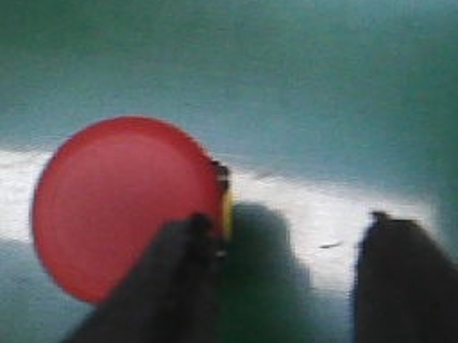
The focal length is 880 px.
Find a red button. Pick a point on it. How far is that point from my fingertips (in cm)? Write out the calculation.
Where the fingertips would meet: at (284, 330), depth: about 11.6 cm
Red button: at (129, 177), depth: about 15.2 cm
Ahead = object depth - fingertip depth = 15.2 - 11.6 = 3.6 cm
Right of the fingertips: about -2.7 cm
Down from the fingertips: about -1.6 cm
Total distance = sqrt(ahead^2 + right^2 + down^2) = sqrt(3.6^2 + (-2.7)^2 + (-1.6)^2) = 4.8 cm
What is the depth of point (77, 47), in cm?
25.4
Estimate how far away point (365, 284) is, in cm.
10.9
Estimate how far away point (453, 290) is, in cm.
9.1
